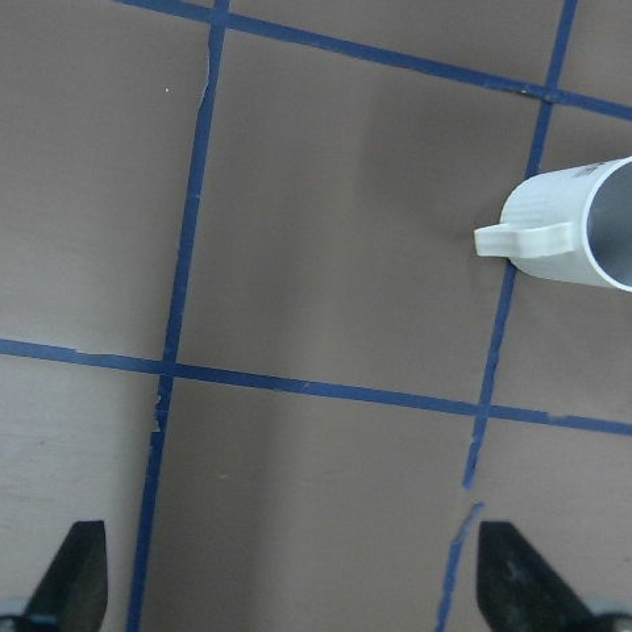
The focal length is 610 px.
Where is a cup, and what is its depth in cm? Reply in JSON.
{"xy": [581, 224], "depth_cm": 35.4}
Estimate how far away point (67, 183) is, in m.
0.407
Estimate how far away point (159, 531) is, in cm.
44.7
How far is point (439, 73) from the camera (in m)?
0.428
